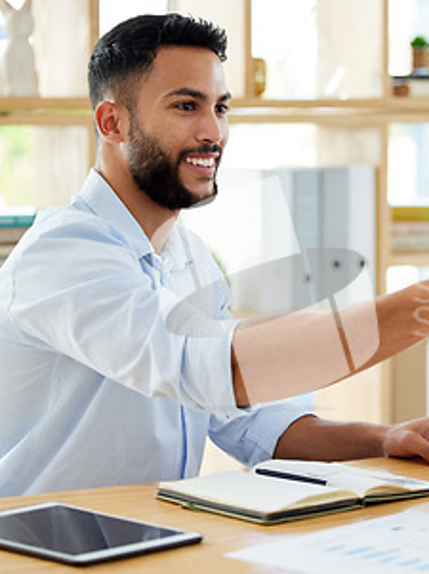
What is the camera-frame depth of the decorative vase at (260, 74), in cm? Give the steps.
Edges: (259, 57), (260, 96)
True span parallel to the image plane ≈ 11.4 cm
Span in pixels = √((260 - 259)² + (96 - 57)²) = 39 px
Focal length ≈ 1160 px
Depth = focal length × true span / span in pixels = 1160 × 11.4 / 39 = 339.1 cm
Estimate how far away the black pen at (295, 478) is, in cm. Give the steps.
Edges: (255, 470), (326, 482)
True span parallel to the image plane ≈ 10.2 cm
Span in pixels = √((326 - 255)² + (482 - 470)²) = 72 px
Depth = focal length × true span / span in pixels = 1160 × 10.2 / 72 = 164.3 cm
